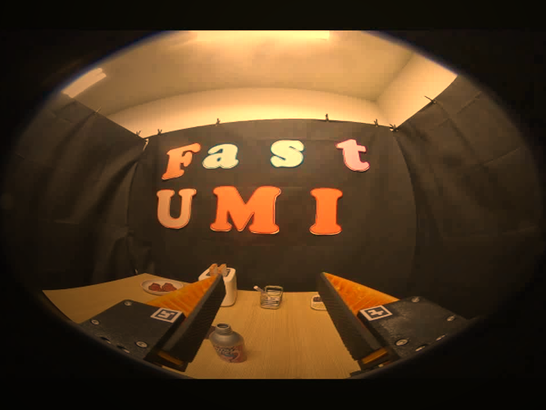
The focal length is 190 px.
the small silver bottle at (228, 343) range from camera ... 0.26 m
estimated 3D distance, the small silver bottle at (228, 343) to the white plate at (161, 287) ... 0.64 m
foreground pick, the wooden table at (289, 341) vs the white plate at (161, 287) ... the wooden table
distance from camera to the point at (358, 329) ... 0.06 m
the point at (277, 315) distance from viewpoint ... 0.57 m
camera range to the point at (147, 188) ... 0.99 m
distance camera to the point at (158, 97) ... 1.49 m
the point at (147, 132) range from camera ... 1.40 m
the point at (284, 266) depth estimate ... 0.89 m
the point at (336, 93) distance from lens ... 1.54 m
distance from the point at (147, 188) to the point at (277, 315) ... 1.09 m
